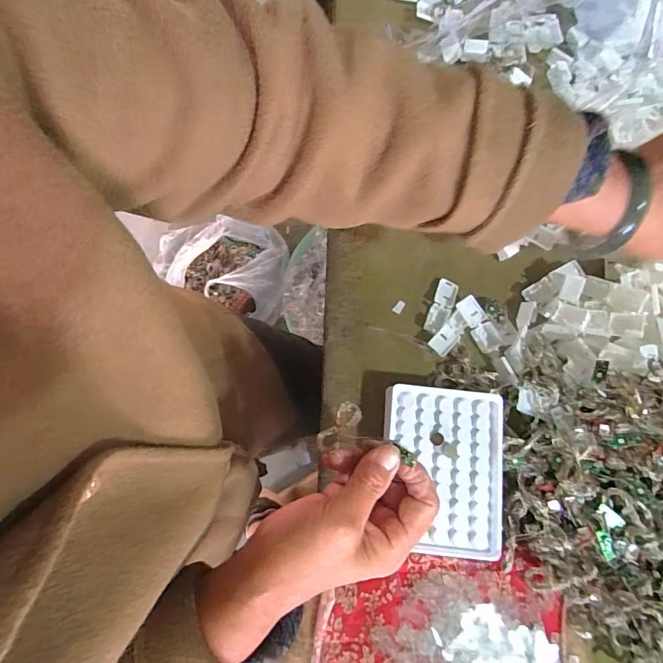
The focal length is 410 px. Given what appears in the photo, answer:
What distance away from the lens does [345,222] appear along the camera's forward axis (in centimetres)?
27.0

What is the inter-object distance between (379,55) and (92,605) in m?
0.301

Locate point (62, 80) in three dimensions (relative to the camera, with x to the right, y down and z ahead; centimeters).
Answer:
(-9.7, -9.1, 14.9)

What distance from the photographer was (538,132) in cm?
22.6

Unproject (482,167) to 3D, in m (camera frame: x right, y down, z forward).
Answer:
(0.084, -0.092, 0.231)

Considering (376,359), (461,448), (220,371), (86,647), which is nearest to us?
(86,647)

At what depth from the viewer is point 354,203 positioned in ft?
0.818

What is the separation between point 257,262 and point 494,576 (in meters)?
0.772

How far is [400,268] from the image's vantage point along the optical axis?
1.358 feet

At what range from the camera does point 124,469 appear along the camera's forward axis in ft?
0.715

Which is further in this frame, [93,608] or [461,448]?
[461,448]

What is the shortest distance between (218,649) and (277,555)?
0.061 meters

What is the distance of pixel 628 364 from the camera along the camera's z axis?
341 mm

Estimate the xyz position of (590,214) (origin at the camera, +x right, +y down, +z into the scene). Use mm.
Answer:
(162, -73, 257)

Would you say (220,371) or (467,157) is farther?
(220,371)

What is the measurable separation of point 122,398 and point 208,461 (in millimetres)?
70

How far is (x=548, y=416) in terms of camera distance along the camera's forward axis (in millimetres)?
362

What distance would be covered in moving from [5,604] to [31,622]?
0.057 metres

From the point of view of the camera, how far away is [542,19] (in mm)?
464

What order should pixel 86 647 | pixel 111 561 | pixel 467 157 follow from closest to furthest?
pixel 86 647
pixel 111 561
pixel 467 157

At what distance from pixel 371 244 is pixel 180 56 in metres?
0.270

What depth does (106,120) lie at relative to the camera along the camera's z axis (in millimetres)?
164
